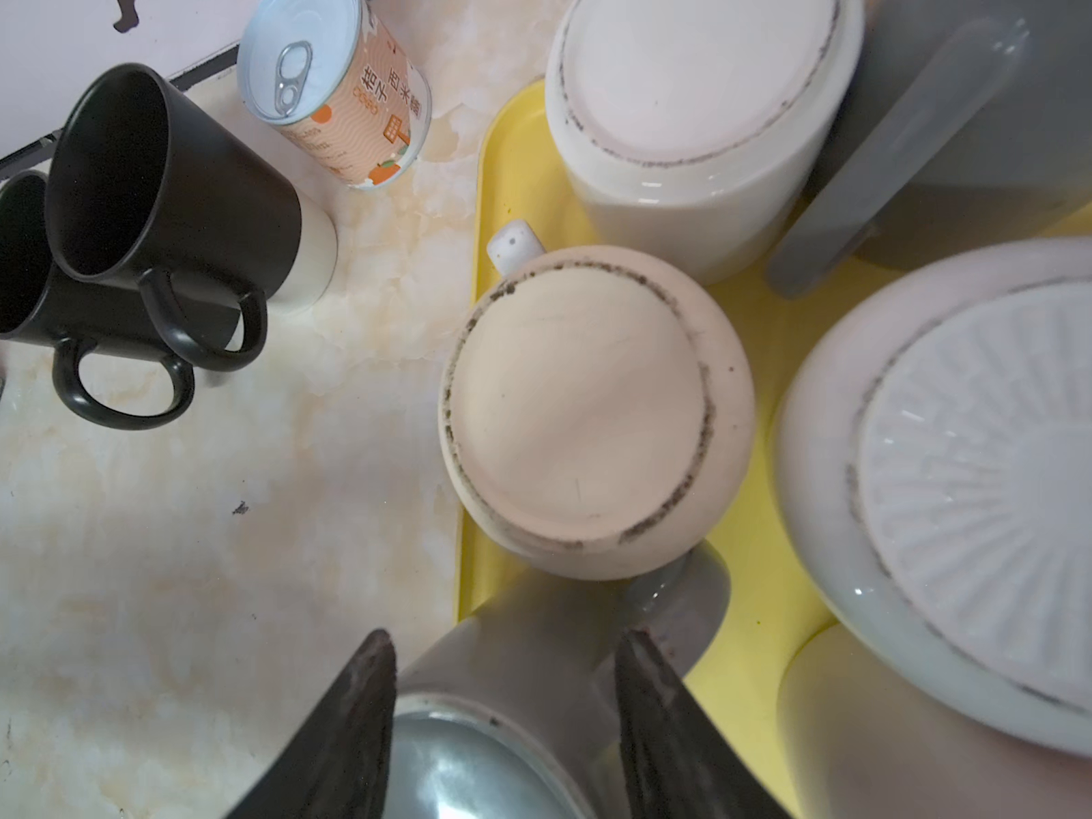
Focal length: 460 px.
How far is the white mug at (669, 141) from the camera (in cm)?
12.1
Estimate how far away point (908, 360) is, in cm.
9.2
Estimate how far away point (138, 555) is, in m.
0.315
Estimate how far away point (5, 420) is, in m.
0.401
